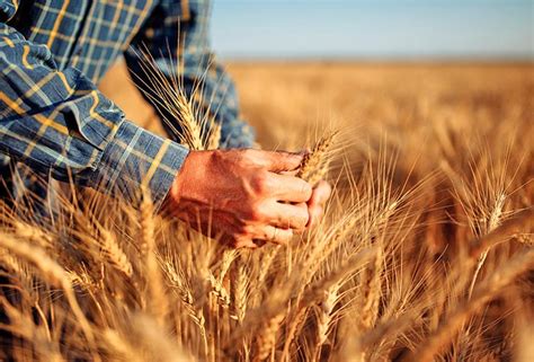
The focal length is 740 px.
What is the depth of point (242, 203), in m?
0.70
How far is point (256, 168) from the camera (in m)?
0.70
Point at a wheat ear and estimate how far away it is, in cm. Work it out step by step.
Pixel: (317, 159)
Opposite edges: (304, 179), (332, 132)
Size in pixels = √((332 - 304)² + (179 - 132)²) = 55 px
Actual size ≈ 5.3 cm
Distance = focal length · actual size / size in pixels = 740 · 5.3 / 55 = 71.3 cm
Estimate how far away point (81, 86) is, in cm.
73.4
